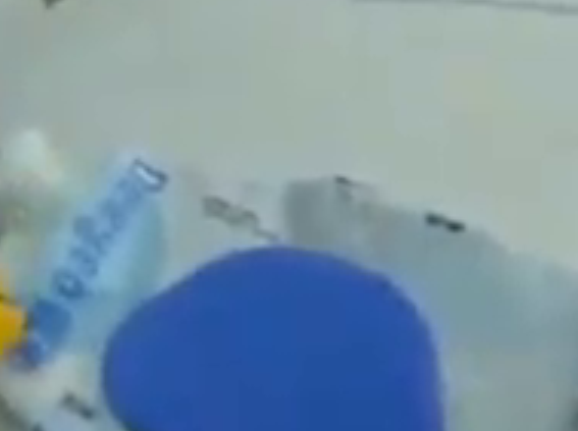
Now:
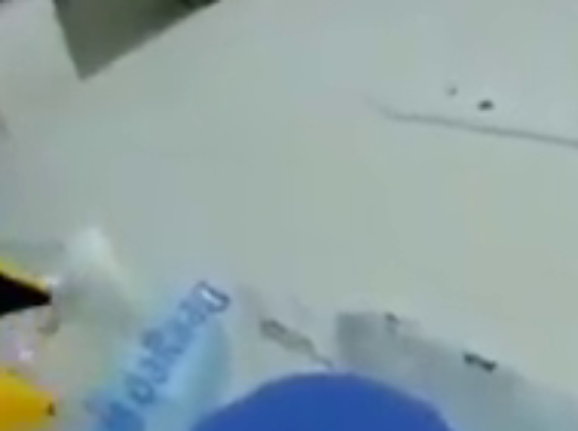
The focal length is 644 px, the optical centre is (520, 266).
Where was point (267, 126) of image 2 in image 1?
[227, 22]
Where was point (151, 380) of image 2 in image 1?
[80, 272]
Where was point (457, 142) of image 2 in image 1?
[425, 16]
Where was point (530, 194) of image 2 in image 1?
[504, 58]
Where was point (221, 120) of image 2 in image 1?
[181, 22]
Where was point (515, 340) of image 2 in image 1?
[486, 203]
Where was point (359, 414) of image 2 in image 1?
[304, 286]
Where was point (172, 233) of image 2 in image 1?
[124, 132]
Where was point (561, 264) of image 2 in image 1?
[538, 124]
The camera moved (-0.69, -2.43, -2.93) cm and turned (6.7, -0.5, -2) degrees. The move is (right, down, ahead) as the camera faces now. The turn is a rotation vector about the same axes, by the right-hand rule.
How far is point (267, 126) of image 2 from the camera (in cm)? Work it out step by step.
In image 1: (227, 22)
Lens distortion: too large to triangulate
Estimated depth ≈ 40.5 cm
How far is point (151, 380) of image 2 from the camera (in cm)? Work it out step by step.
In image 1: (80, 272)
Lens distortion: too large to triangulate
Estimated depth ≈ 21.2 cm
